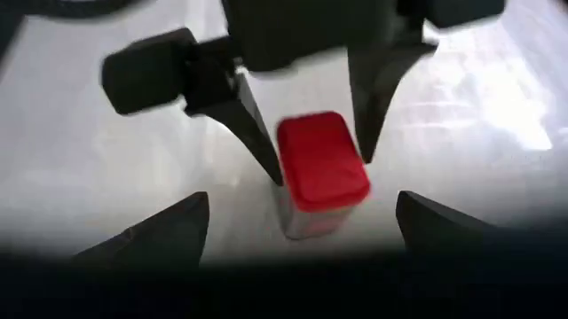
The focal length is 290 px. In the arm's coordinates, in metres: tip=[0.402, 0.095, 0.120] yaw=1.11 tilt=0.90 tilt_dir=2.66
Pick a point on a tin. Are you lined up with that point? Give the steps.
Tin: at (321, 168)
Going straight down, the gripper lands at: (291, 269)
Error right in the image ≈ 0.012 m
Error up in the image ≈ 0.038 m
Image right, in the arm's axes = (cos(yaw), sin(yaw)) = (cos(1.11), sin(1.11)) = (0.445, 0.896)
Image up, in the arm's axes = (-sin(yaw), cos(yaw)) = (-0.896, 0.445)
Move = error right · image right + error up · image up = 0.012 · (0.445, 0.896) + 0.038 · (-0.896, 0.445) = (-0.029, 0.028) m
Target = tip + move = (0.402, 0.095) + (-0.029, 0.028) = (0.373, 0.123) m
Length of the move = √((-0.029)² + 0.028²) = 0.040 m
Lined up (within 0.02 m)? 0.040 ≥ 0.02, so no
